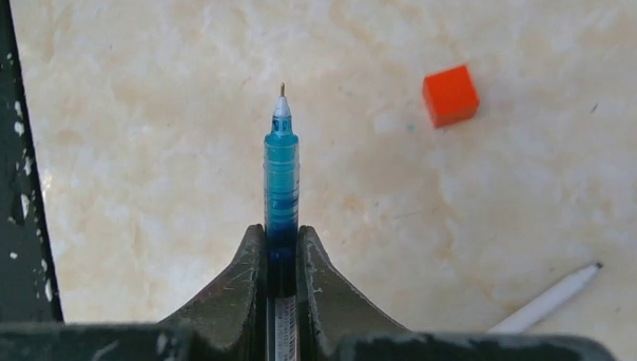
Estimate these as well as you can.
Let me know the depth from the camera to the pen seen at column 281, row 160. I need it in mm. 117 mm
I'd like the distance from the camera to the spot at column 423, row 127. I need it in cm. 28.4 cm
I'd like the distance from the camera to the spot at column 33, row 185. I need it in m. 0.323 m
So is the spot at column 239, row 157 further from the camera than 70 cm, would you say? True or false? False
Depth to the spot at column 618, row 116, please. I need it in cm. 26.6 cm
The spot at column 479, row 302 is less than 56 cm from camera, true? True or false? True
